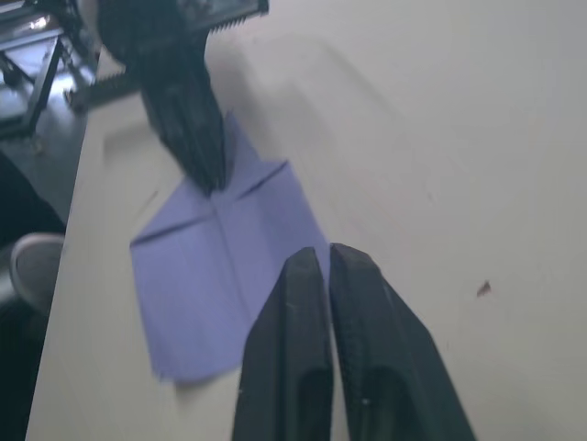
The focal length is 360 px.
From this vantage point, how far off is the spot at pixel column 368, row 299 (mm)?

72 millimeters

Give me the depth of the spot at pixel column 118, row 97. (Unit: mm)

202 millimeters

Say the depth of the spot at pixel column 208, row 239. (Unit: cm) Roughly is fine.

16 centimeters

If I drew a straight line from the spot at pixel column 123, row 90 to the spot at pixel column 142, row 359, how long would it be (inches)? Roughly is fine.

6 inches

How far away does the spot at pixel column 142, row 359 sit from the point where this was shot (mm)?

133 millimeters

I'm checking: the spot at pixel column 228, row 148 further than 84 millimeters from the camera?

yes

